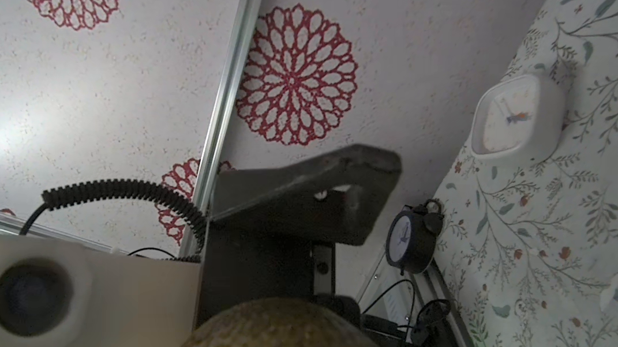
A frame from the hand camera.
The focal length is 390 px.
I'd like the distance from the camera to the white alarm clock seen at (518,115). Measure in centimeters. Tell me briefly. Around 42.5 cm.
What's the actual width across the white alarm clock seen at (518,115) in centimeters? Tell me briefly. Around 9.6 cm, I'd say.
